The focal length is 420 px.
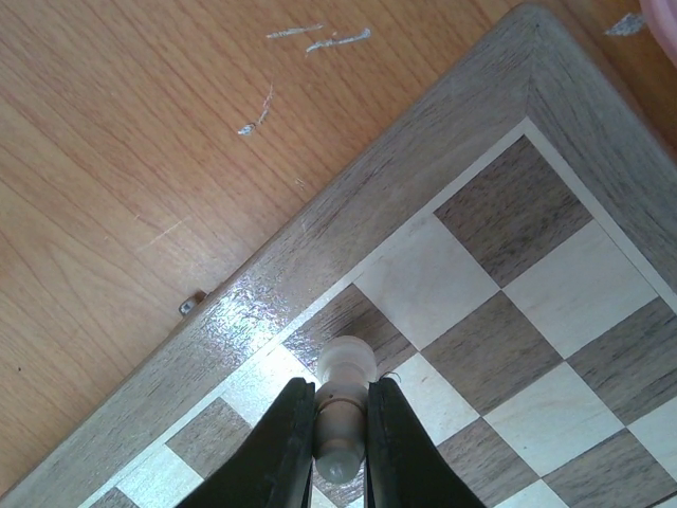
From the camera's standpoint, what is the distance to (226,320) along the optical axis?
13.1cm

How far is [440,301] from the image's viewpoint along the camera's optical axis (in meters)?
0.121

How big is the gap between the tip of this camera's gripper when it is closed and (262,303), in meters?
0.045

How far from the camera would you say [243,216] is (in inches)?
5.78

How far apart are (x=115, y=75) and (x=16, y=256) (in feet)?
0.273

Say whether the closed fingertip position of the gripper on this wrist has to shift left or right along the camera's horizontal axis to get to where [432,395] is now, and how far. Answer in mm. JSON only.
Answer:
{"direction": "right", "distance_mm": 28}

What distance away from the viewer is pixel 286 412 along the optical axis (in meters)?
0.073

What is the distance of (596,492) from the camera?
0.132 metres

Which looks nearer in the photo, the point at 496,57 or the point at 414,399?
the point at 496,57

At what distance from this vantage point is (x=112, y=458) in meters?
0.152

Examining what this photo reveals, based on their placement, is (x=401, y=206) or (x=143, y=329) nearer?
(x=401, y=206)

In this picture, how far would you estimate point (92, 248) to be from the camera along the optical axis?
15.7 cm

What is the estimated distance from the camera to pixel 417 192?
0.114 meters

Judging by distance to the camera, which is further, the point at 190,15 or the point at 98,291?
the point at 98,291

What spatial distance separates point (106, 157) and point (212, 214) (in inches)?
1.68

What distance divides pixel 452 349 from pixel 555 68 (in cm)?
8.1

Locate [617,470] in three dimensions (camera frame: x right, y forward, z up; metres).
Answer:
(0.088, 0.129, -0.068)

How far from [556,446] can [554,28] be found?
0.395 ft

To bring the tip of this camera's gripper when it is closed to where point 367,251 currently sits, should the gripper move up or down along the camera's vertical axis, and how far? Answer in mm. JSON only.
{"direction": "up", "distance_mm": 34}

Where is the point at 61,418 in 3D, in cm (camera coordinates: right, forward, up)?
(-12.2, 18.0, -7.3)

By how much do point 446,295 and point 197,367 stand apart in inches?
3.31

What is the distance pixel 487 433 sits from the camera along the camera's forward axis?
13.1cm

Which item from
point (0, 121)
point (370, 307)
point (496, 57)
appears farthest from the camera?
point (0, 121)

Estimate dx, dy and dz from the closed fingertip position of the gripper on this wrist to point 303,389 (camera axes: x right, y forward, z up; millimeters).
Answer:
(-8, -12, 6)

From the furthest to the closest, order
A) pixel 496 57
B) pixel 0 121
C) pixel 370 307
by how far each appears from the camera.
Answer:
pixel 0 121 → pixel 370 307 → pixel 496 57

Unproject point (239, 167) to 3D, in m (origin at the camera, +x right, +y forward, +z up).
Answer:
(-0.034, 0.142, 0.029)

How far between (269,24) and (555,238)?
0.351 ft
